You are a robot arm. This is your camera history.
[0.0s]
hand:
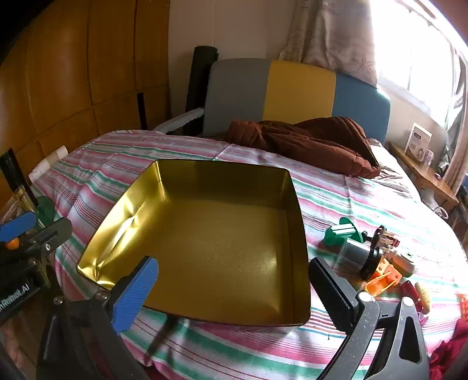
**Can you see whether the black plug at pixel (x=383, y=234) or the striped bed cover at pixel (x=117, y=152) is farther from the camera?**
The more distant is the striped bed cover.

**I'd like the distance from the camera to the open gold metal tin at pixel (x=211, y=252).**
Approximately 25.3 centimeters.

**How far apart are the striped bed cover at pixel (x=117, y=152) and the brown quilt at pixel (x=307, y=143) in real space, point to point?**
Somewhere around 62.0 centimeters.

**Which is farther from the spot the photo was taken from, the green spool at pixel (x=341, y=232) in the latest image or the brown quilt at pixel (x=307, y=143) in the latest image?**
Looks like the brown quilt.

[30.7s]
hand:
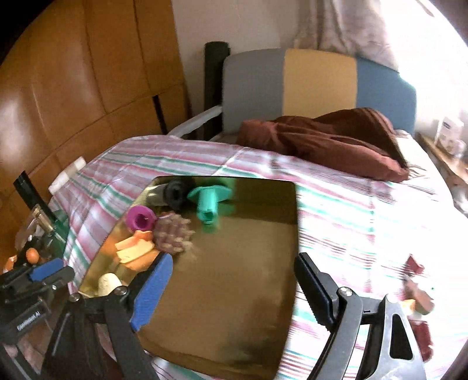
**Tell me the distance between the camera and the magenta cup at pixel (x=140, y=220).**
28.6 centimeters from the camera.

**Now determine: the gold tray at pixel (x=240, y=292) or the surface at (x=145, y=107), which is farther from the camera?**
Probably the surface at (x=145, y=107).

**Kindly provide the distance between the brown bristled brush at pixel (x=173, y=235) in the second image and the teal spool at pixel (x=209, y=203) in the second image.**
About 8.2 centimeters.

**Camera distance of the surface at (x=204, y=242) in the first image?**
About 26.5 centimeters.

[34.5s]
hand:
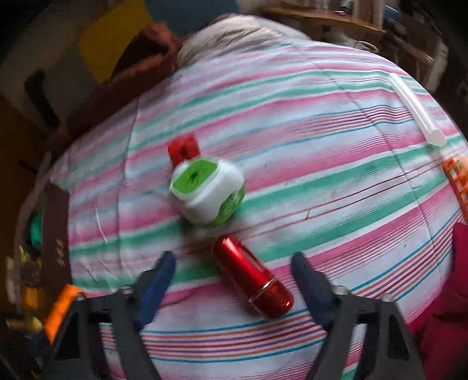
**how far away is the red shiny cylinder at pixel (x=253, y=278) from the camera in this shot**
Approximately 11.0 centimeters.

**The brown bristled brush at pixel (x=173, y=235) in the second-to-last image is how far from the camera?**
The camera is 23.4 centimeters from the brown bristled brush at pixel (x=173, y=235) in the second-to-last image.

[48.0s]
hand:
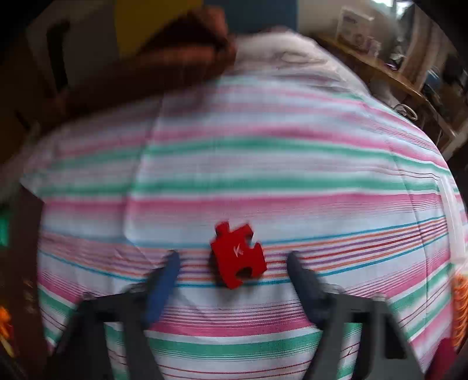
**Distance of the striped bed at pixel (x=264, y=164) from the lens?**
17.0 centimeters, roughly.

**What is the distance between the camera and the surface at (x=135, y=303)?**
6.5 centimeters.

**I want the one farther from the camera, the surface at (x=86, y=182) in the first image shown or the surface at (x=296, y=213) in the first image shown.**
The more distant is the surface at (x=86, y=182) in the first image shown.

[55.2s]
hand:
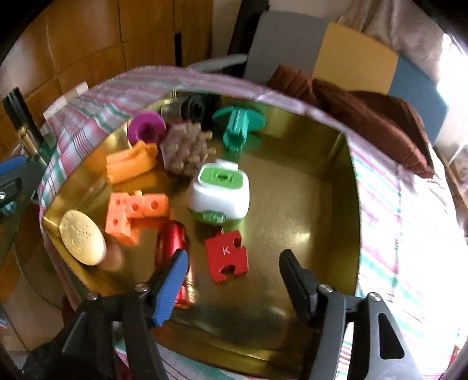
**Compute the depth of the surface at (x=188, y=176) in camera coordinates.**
20.4 centimeters, roughly.

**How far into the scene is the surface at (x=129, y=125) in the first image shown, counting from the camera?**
Its depth is about 101.2 centimeters.

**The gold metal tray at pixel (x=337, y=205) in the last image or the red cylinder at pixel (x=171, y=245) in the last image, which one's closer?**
The red cylinder is closer.

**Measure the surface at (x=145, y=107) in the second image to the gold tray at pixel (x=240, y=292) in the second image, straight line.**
~126.2 centimeters

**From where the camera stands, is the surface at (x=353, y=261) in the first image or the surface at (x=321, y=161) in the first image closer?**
That would be the surface at (x=353, y=261) in the first image.

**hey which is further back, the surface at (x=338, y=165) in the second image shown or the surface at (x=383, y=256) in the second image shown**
The surface at (x=338, y=165) in the second image shown is the farther one.

